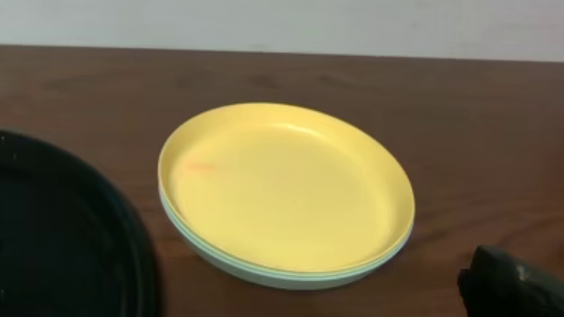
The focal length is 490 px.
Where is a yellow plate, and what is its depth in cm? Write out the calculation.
Location: (286, 188)
Edge pixels: (160, 170), (414, 206)
Apparent size = √((414 - 160)² + (206 - 170)²) = 257 px
Actual size ≈ 18.4 cm
Depth = focal length × actual size / apparent size = 490 × 18.4 / 257 = 35.1 cm
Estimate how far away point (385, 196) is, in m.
0.367
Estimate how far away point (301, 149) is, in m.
0.417
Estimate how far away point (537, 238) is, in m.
0.351
